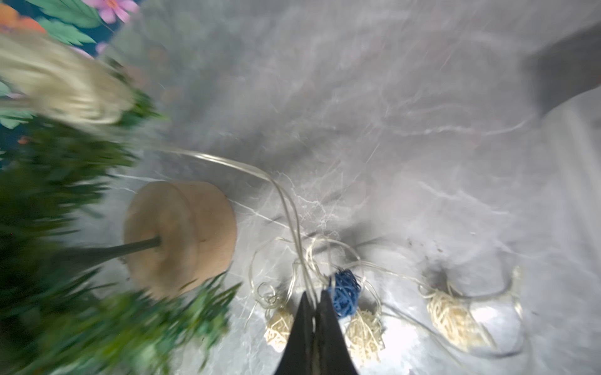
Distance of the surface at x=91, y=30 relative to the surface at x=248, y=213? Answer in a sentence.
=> The surface at x=248, y=213 and the surface at x=91, y=30 are 38.4 centimetres apart.
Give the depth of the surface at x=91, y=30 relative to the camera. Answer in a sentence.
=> Seen from the camera, the surface at x=91, y=30 lies at a depth of 32.6 centimetres.
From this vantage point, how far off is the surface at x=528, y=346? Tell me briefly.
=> The surface at x=528, y=346 sits 14.4 centimetres from the camera.
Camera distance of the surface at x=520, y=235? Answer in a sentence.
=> The surface at x=520, y=235 lies at roughly 14.8 centimetres from the camera.
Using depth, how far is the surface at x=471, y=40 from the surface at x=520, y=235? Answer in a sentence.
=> The direct distance between the surface at x=471, y=40 and the surface at x=520, y=235 works out to 14.2 centimetres.
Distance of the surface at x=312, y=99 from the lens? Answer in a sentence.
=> The surface at x=312, y=99 lies at roughly 21.0 centimetres from the camera.
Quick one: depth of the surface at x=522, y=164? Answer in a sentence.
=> The range from the camera to the surface at x=522, y=164 is 15.0 centimetres.
